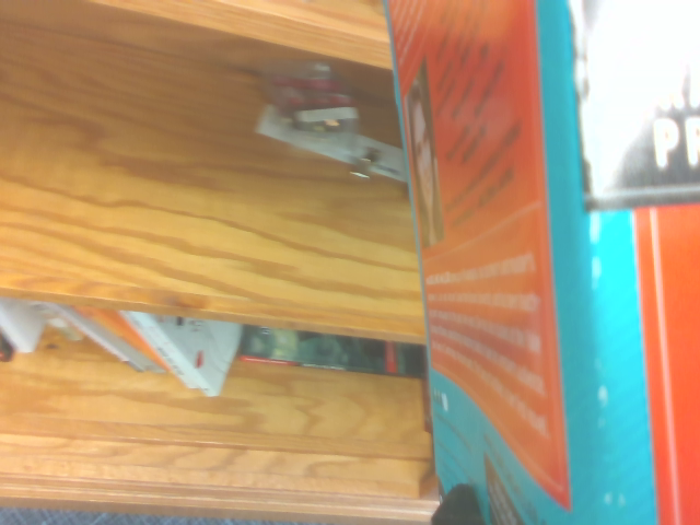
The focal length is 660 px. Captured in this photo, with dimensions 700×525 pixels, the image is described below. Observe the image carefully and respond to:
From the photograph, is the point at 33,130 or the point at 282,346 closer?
the point at 33,130

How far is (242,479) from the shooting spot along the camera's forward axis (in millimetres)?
946

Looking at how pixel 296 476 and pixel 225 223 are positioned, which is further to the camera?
pixel 296 476

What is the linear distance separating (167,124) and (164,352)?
12.94 inches

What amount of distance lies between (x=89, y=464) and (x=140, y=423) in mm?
82

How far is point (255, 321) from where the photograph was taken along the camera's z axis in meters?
0.66

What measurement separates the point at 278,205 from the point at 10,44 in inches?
13.63

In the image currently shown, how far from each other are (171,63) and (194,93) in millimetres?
49

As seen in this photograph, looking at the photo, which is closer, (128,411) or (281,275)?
(281,275)

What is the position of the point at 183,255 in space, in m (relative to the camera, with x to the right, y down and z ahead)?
(-0.169, -0.001, 0.665)

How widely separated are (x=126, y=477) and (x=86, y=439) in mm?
76

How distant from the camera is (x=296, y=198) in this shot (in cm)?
73.8

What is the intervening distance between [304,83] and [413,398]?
0.55 m

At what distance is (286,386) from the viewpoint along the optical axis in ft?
3.36

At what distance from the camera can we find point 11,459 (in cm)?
88.0

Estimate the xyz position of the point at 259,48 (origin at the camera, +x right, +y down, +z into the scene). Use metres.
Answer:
(-0.107, -0.242, 0.774)

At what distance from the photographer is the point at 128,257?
64.8 centimetres

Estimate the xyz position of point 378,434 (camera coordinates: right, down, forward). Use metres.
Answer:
(0.041, 0.276, 1.027)

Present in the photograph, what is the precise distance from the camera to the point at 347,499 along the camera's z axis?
0.97 meters

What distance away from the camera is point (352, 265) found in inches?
28.12

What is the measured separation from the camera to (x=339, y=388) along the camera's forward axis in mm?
1045
